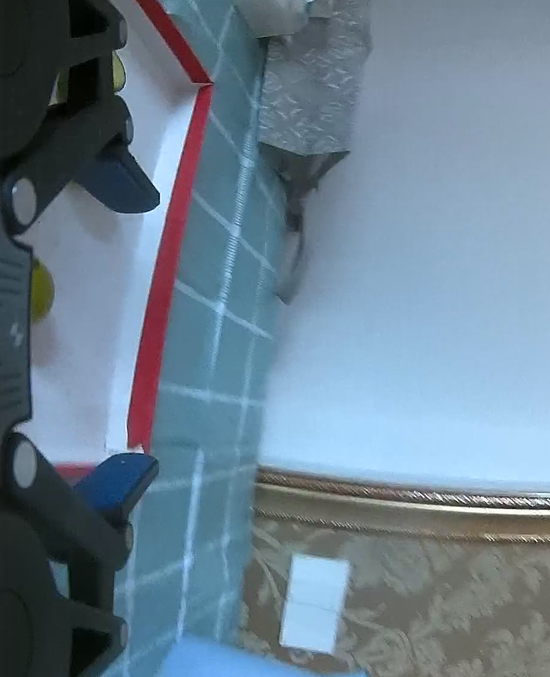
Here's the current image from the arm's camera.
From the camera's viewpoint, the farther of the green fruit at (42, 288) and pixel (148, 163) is pixel (148, 163).
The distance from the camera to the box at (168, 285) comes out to 31.7 centimeters.
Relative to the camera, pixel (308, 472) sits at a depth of 65.9 centimeters.
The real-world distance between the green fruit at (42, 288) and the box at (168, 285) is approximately 12.1 centimeters.
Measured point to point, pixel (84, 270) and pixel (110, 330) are 4.9 centimeters apart.
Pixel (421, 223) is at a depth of 76.3 centimeters.
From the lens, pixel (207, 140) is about 41.3 centimeters away.
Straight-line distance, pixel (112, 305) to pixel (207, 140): 21.3 centimeters.
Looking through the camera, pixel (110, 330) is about 29.9 centimeters away.
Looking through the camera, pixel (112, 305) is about 29.9 centimeters away.
